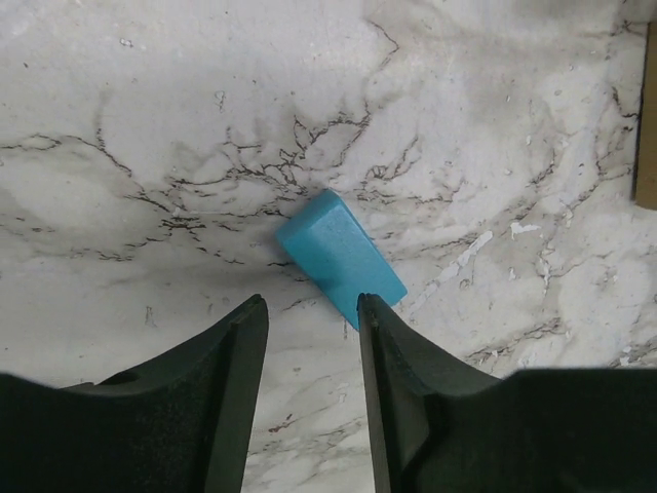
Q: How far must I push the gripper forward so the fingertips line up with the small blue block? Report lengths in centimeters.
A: 2 centimeters
